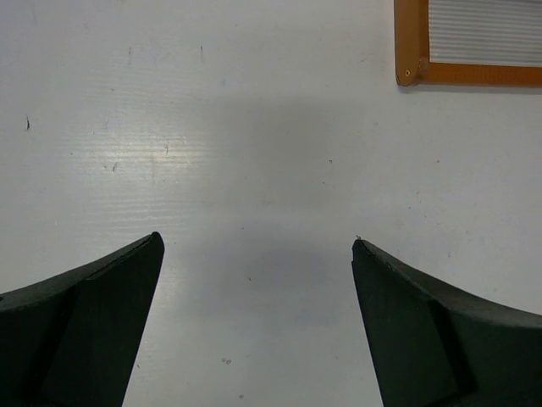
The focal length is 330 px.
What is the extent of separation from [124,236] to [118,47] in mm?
171

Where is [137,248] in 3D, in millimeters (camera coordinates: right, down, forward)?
(-50, 16, 124)

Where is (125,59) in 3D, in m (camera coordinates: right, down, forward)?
(-0.131, -0.132, 0.299)

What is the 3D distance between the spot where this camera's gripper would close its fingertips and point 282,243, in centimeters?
18.4

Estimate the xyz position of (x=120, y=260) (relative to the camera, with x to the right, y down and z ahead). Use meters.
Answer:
(-0.050, 0.018, 0.110)

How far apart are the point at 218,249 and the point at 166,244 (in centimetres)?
4.8

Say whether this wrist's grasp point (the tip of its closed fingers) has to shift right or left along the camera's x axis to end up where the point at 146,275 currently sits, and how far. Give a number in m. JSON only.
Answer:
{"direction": "left", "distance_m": 0.043}

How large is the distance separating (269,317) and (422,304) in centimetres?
26.8

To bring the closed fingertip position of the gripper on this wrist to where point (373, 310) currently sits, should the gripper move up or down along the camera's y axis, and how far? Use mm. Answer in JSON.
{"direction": "down", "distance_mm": 20}

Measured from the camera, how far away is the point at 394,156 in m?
0.348

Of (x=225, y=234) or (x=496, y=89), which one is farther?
(x=496, y=89)

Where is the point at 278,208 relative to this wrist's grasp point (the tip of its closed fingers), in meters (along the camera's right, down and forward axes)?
(0.014, -0.015, 0.179)

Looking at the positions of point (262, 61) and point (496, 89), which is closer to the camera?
point (262, 61)

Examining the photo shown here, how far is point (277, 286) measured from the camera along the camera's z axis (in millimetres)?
332

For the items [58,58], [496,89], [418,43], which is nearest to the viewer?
[58,58]

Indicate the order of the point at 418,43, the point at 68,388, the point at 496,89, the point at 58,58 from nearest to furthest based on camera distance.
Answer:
the point at 68,388, the point at 58,58, the point at 418,43, the point at 496,89

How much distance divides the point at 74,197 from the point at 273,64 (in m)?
0.223

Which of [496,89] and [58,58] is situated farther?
[496,89]

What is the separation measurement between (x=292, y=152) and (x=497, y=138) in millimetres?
239

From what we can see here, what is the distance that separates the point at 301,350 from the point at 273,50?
302 mm

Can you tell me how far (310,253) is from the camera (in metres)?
0.337

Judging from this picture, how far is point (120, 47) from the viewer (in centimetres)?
29.7

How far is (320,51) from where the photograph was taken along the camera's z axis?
330mm

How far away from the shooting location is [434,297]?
0.274 ft

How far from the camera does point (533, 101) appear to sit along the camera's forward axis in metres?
0.376

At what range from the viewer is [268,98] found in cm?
32.3

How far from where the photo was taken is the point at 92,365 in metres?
0.093
